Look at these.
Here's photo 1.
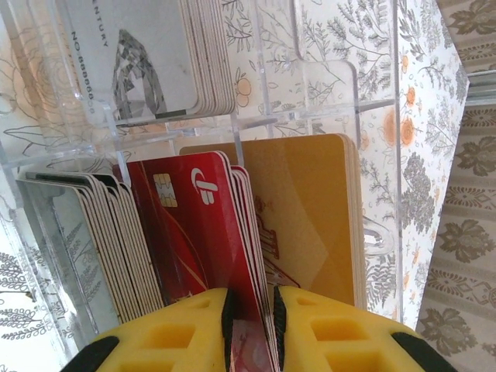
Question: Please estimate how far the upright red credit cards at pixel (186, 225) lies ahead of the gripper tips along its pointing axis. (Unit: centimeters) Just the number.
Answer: 0.8

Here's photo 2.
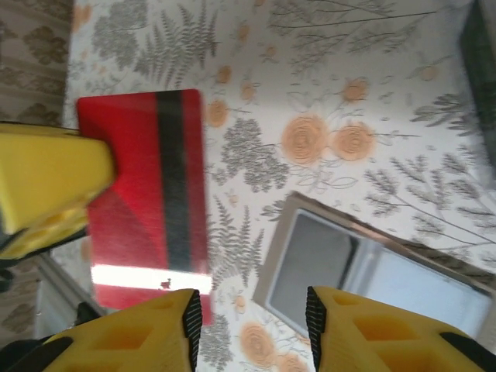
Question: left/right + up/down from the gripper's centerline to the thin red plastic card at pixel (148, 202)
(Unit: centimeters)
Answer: left: 3.8 / up: 1.9

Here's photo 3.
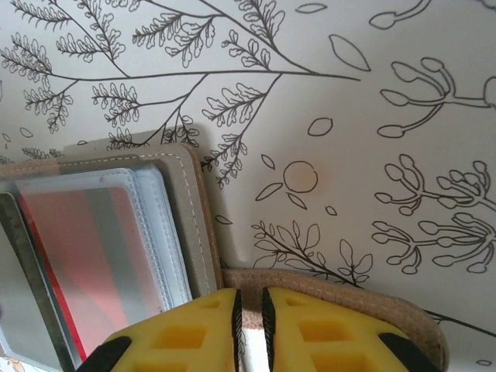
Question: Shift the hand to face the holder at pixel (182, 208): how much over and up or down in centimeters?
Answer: left: 2.1 / up: 2.9

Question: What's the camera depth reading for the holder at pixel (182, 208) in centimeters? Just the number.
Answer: 8.7

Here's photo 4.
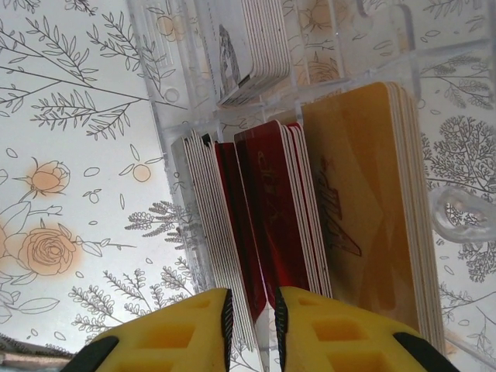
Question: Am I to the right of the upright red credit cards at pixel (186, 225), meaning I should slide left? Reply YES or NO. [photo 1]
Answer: YES

